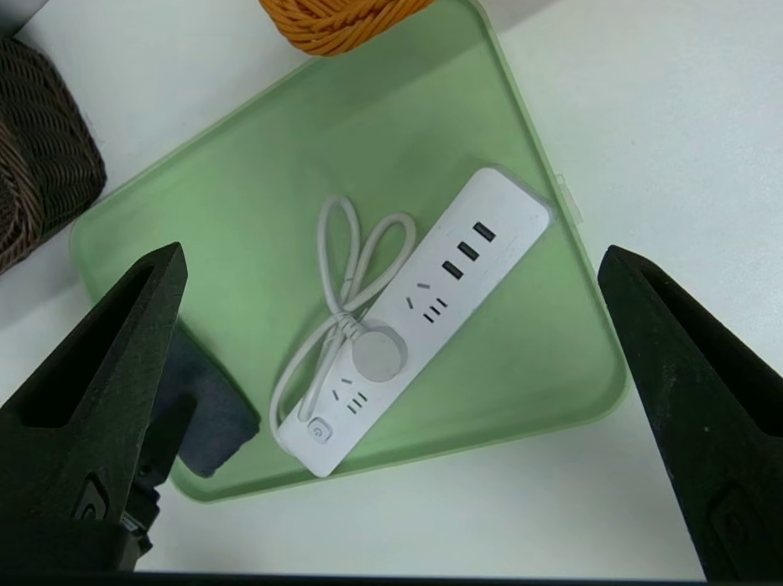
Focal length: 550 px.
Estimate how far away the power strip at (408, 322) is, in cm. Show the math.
Physical size ~ 4.8 cm
Opposite edges: (378, 296), (440, 349)
Size in pixels = sqrt((440 - 378)**2 + (349 - 296)**2) = 82 px
Depth = focal length * physical size / size in pixels = 550 * 4.8 / 82 = 32.2 cm
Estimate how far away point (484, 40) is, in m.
0.31
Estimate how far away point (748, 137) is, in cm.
26.7
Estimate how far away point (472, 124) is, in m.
0.32
